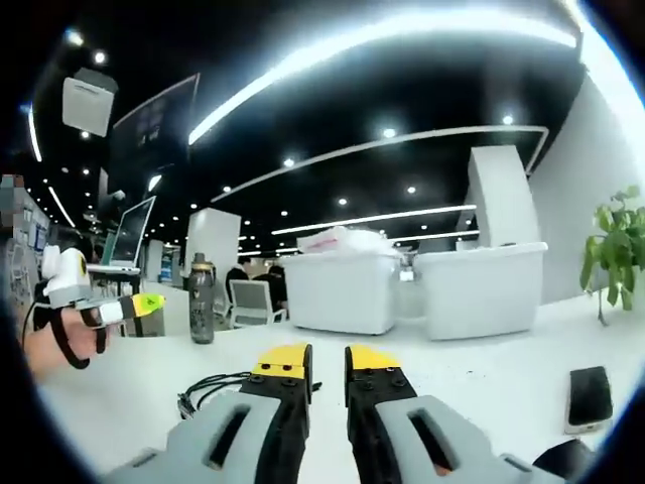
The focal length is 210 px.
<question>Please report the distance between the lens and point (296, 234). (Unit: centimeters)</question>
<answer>534.9</answer>
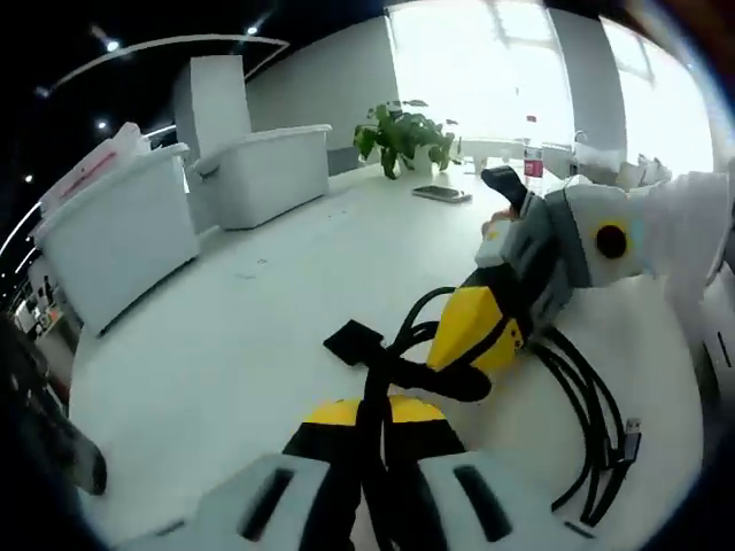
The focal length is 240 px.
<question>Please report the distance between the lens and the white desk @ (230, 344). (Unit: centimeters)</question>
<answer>20.6</answer>
